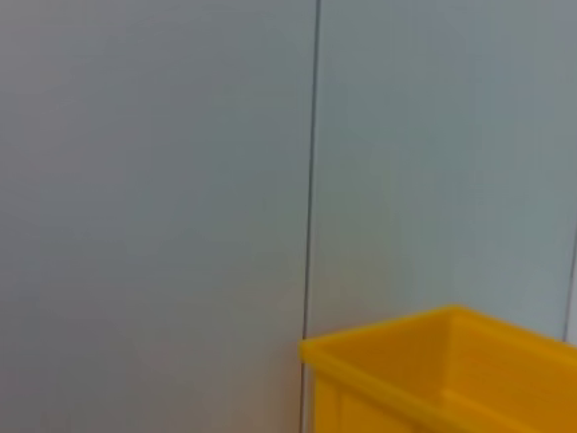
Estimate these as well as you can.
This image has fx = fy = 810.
Tell me if the trash can at pixel [512, 428] is nearer to the camera than 200 mm. Answer: No.
Between the spot at [76, 82] and the spot at [474, 339], which is at greater depth? Answer: The spot at [474, 339].
Taking depth into account, what's the distance between the trash can at pixel [512, 428] and the spot at [556, 429]? Answer: Approximately 31 mm.
How far is the spot at [556, 429] from me, looking through this camera? Answer: Approximately 508 mm.
From where this photo was taken, how far away is the spot at [501, 129]? Answer: Approximately 650 mm.
Determine whether the spot at [461, 31] is positioned at a distance of less than 420 mm from the camera. Answer: No.
Judging from the image, how far is the spot at [461, 31] from the spot at [474, 339]? Answer: Approximately 217 mm.
How far away from the viewer does the spot at [123, 339] sit? Answer: Approximately 405 mm.
